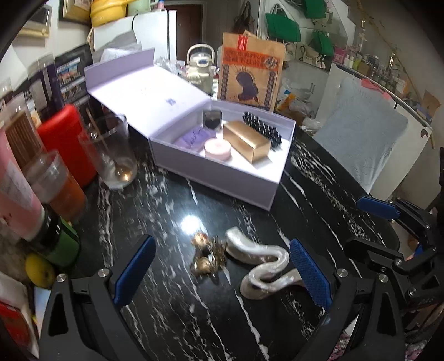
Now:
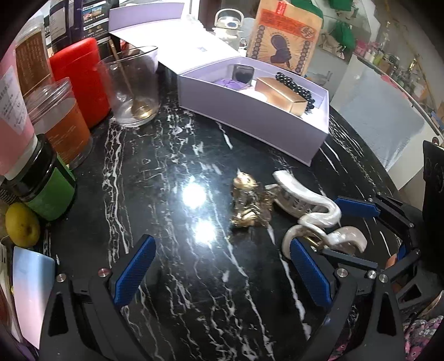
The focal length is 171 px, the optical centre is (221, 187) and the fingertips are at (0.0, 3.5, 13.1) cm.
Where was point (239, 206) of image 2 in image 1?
[197, 258]
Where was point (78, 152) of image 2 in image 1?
[77, 211]
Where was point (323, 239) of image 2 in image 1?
[264, 289]
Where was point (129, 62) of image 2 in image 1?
[106, 132]
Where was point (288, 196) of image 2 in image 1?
[238, 251]
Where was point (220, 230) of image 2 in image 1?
[186, 275]
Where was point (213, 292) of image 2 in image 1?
[183, 319]
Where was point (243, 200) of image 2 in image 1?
[199, 254]
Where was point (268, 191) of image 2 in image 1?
[222, 245]
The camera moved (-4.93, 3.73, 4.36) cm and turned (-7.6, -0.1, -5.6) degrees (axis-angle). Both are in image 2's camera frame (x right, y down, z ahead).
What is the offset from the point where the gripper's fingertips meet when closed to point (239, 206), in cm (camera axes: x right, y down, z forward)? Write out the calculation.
Match in image 1: (197, 258)
Lens distortion: small
Without the rotation = (197, 258) rotated by (7.6, 0.1, 5.6) degrees = (193, 230)
Shift in x = 193 - 239 = -46 px
Pixels from centre = 193 - 221 = -28 px
Depth = (focal length * move right - pixels from centre * move ahead) / shift = (171 * (-4.93) - (-28) * 4.36) / (-46) = (-843.03 - (-122.08)) / (-46) = -720.95 / (-46) = 15.7 cm
Right of the camera = (x - centre x) * depth / focal length = (239 - 221) * 15.7 / 171 = 1.7 cm
Down from the camera = (y - centre y) * depth / focal length = (206 - 187) * 15.7 / 171 = 1.7 cm
Offset = (right, down, depth) - fingertips = (1.7, 1.7, 15.7) - (0.0, 3.5, 13.1) = (1.7, -1.8, 2.6) cm
Is that point where the fingertips would close? no
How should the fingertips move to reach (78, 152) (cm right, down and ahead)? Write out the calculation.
Match in image 1: (77, 211)
Lens distortion: too large to triangulate
Estimated depth ≈ 16.4 cm
Right of the camera ≈ -19.0 cm
Down from the camera ≈ -4.7 cm
Offset = (right, down, depth) - fingertips = (-19.0, -4.7, 16.4) - (0.0, 3.5, 13.1) = (-19.0, -8.2, 3.3) cm
Is that point where the fingertips would close? no
